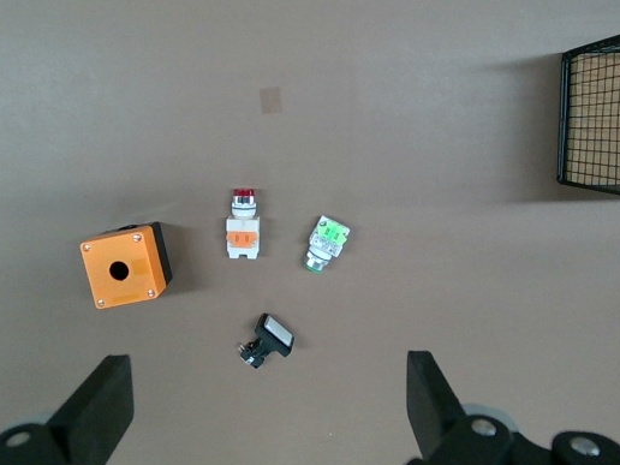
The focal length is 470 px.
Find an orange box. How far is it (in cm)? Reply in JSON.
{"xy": [125, 260], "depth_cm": 51.0}
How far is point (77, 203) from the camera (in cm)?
56.6
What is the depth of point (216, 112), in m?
0.55
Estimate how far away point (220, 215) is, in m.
0.57
